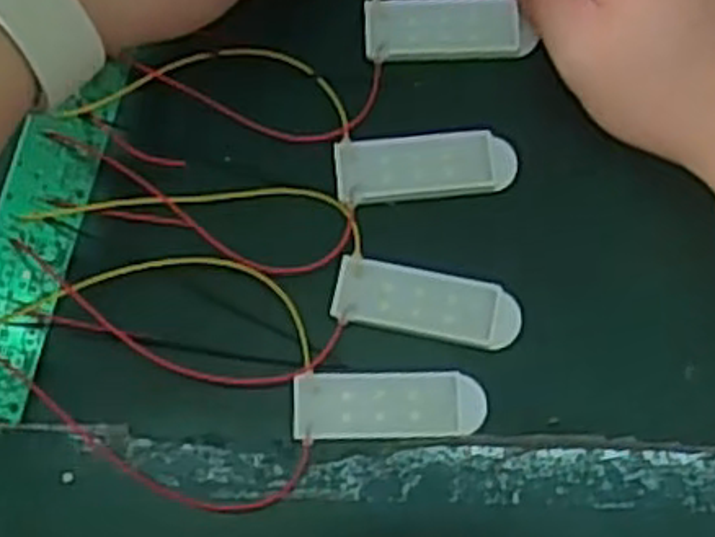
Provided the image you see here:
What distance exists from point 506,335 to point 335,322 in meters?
0.054

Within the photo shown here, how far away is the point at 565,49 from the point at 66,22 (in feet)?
0.491

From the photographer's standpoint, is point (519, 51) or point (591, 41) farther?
point (519, 51)

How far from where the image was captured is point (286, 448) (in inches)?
12.70

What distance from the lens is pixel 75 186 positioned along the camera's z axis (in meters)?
0.337

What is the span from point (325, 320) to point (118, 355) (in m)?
0.066

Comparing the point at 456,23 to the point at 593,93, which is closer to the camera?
the point at 593,93

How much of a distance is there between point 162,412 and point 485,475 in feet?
0.333

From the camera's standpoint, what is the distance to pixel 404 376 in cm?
32.2

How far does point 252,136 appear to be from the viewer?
0.347 m

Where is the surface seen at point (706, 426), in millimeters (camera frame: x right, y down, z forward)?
(108, 49, 322)

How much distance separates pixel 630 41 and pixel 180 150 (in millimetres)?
146

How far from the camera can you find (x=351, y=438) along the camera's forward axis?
320mm

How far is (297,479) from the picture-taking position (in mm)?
320

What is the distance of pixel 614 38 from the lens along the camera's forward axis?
12.07 inches

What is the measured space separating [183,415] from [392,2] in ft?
0.503

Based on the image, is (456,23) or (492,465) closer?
(492,465)

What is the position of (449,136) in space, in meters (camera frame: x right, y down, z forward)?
(0.030, -0.043, 0.342)

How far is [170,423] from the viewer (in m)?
0.326

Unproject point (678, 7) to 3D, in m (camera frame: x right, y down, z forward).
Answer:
(0.089, -0.072, 0.290)

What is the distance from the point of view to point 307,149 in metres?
0.345
